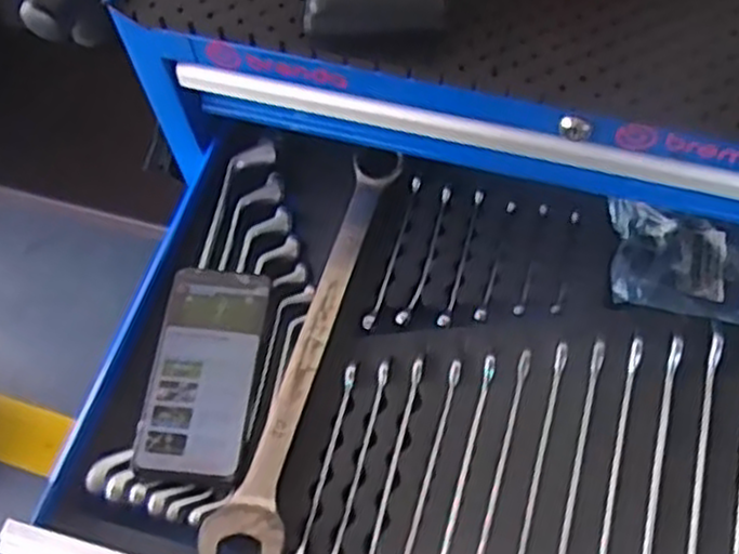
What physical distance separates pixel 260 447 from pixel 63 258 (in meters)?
1.148

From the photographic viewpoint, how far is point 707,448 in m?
0.557

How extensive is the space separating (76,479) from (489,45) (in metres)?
0.414

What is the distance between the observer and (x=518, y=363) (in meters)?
0.595

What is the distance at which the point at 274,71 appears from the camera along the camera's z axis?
568 mm

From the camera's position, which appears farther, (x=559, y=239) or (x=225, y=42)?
(x=559, y=239)

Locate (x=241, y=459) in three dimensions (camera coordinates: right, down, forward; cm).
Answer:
(-9.1, 13.0, 57.5)

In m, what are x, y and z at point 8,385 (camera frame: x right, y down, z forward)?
(-0.680, 0.205, 1.536)

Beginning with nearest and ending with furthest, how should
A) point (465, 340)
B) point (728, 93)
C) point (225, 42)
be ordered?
point (728, 93) → point (225, 42) → point (465, 340)

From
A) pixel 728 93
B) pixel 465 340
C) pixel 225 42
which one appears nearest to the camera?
pixel 728 93

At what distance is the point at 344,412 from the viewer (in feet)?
1.923

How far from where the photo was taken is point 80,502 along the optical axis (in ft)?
1.874

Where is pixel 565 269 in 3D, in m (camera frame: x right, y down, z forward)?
(0.156, -0.005, 0.633)

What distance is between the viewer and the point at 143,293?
635 mm

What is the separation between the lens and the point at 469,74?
1.726 ft

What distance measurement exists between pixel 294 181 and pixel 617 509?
0.364m

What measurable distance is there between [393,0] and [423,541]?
0.360 m

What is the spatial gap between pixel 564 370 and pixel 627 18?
0.249 m

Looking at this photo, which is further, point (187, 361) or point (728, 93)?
point (187, 361)

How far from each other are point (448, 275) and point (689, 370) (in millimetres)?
194

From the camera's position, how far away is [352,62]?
1.777 ft

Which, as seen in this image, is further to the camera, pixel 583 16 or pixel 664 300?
pixel 664 300

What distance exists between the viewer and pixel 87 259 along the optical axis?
156.6 cm
